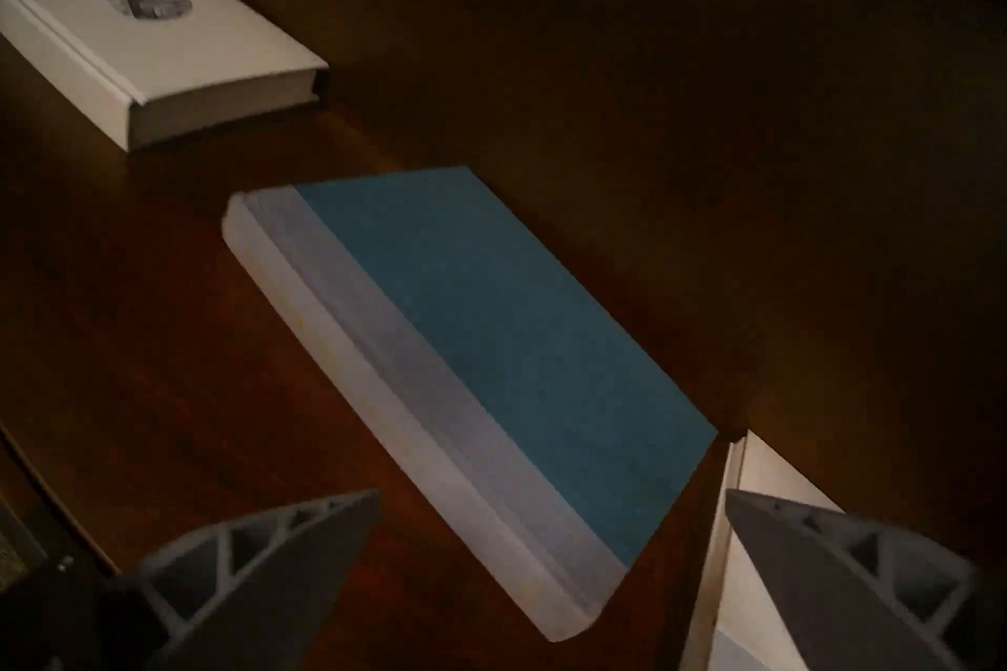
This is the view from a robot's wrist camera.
Query: If you kept only the pixel columns with index below width / 2, would the white book at (149,47) still be visible?
A. no
B. yes
Result: B
Query: If the blue book at (546,438) stays put and the white book at (149,47) is nudged so they separate, which way is the white book at (149,47) nudged, left or right, as the camera sees it?
A. left
B. right
Result: A
